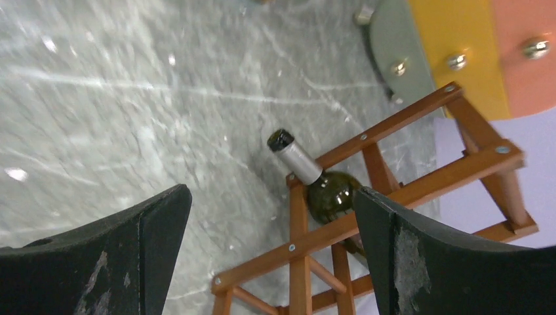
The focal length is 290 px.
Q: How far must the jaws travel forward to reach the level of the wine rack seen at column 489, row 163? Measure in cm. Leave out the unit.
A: 6.1
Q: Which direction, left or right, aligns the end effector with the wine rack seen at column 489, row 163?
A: right
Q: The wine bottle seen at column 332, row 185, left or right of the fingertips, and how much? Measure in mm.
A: 63 to the right
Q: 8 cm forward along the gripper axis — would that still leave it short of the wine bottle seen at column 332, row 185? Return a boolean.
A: True
